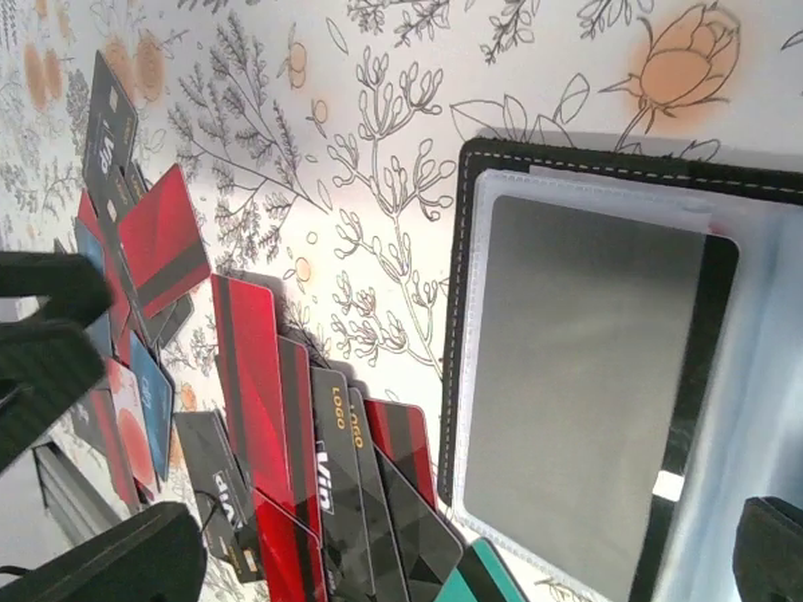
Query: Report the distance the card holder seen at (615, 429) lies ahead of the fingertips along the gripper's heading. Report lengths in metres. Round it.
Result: Moving straight along its axis, the tool tip reaches the level of the card holder seen at (615, 429) after 0.03 m.
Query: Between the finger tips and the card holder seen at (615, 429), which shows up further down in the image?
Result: The finger tips are further down in the image.
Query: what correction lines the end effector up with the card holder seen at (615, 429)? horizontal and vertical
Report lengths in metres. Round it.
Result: Lining up the fingers on the card holder seen at (615, 429) means moving them 0.03 m to the right and 0.00 m up.
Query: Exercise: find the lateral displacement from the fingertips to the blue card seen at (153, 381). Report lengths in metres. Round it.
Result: Lining my fingers up with the blue card seen at (153, 381) takes a sideways move of 0.19 m to the left.
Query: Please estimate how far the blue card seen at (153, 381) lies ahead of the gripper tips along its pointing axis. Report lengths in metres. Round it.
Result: Looking down the gripper's axis, the fingertips are behind the blue card seen at (153, 381) by 0.21 m.
